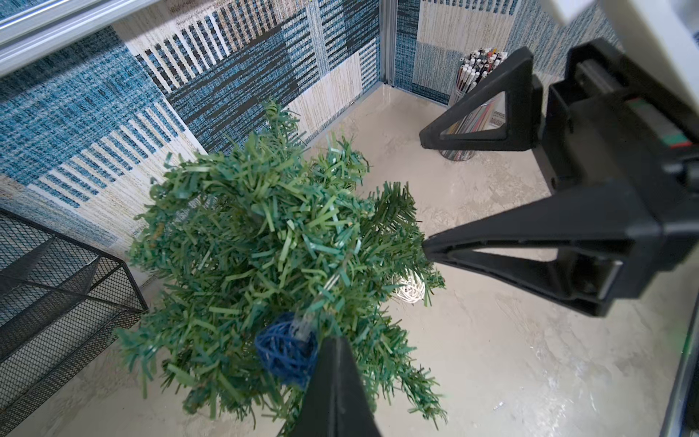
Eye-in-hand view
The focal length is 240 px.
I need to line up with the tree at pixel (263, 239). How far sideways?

Left 1.5 inches

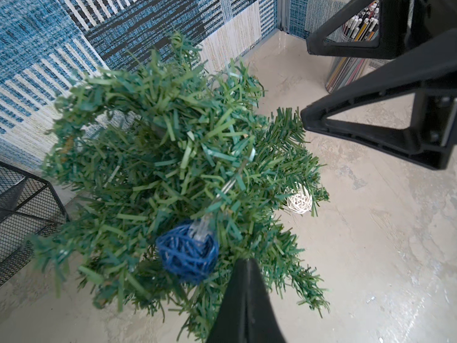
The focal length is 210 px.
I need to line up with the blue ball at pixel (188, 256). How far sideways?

Left 1.2 inches

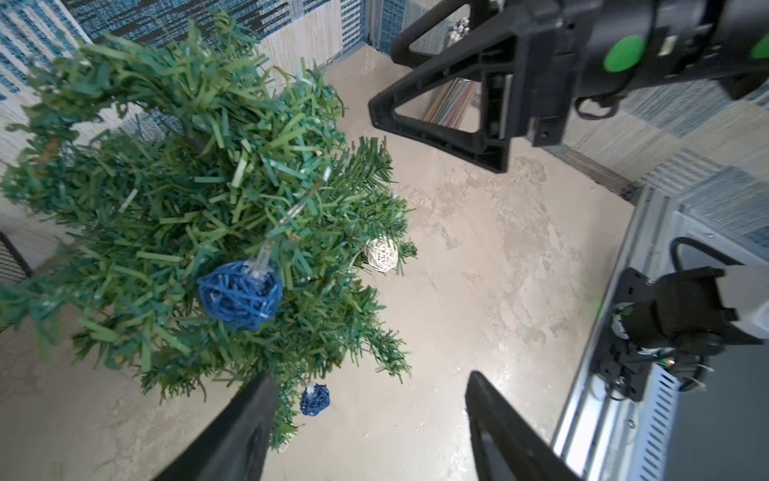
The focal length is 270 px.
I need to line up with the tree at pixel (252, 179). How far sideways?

Left 2.0 inches

